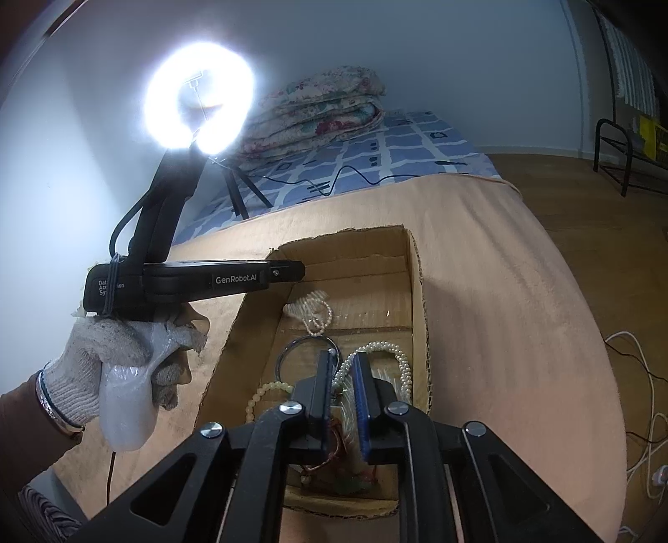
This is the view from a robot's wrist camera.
Out of the spot at pixel 267,156 and the spot at pixel 265,384, the one further from the camera is the spot at pixel 267,156.
Looking through the camera, the spot at pixel 400,117 is about 108.8 centimeters away.
The camera sees the spot at pixel 257,148 at a depth of 99.0 centimeters.
Comparing the spot at pixel 168,293 and the spot at pixel 460,437, the smaller distance from the camera belongs to the spot at pixel 460,437.
Measured from the camera, the spot at pixel 505,144 is 117.4 centimeters away.
Measured in 3D, the distance from the spot at pixel 257,148 to the spot at pixel 265,384 is 108.3 centimeters.
